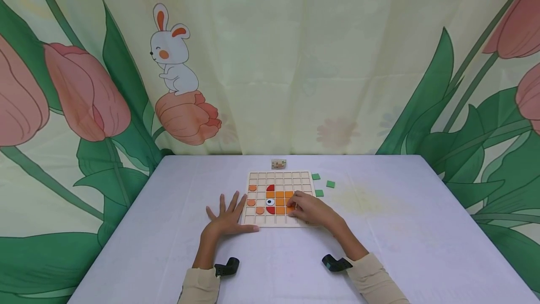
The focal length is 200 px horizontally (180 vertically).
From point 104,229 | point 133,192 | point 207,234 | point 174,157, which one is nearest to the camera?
point 207,234

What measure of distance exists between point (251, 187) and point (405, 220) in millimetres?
452

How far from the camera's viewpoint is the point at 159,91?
0.599m

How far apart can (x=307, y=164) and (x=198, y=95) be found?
46.1 cm

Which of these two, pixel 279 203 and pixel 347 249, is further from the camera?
pixel 279 203

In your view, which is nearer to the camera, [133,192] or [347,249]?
[347,249]

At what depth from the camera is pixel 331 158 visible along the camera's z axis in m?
0.752

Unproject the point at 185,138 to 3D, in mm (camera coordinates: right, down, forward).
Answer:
(-312, -59, 749)

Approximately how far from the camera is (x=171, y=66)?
56.7 centimetres

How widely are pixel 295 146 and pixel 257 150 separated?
0.147 meters

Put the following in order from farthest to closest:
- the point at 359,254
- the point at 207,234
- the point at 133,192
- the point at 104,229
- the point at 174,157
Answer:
1. the point at 174,157
2. the point at 133,192
3. the point at 104,229
4. the point at 207,234
5. the point at 359,254

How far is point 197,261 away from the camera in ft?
1.415

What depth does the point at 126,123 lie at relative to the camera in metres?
0.624

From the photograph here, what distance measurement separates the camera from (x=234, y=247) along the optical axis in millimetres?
516

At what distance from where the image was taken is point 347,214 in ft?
1.878

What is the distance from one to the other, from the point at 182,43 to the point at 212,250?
0.587 metres

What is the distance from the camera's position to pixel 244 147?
0.763 metres

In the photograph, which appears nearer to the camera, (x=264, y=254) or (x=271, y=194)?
(x=264, y=254)

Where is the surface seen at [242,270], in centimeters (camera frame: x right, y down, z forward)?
(-6.0, 31.6, 47.7)

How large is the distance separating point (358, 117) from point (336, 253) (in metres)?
0.453

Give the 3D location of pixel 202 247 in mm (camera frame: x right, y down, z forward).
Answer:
(-149, 240, 451)

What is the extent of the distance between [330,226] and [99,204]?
611 mm

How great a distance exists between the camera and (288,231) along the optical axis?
1.766 ft
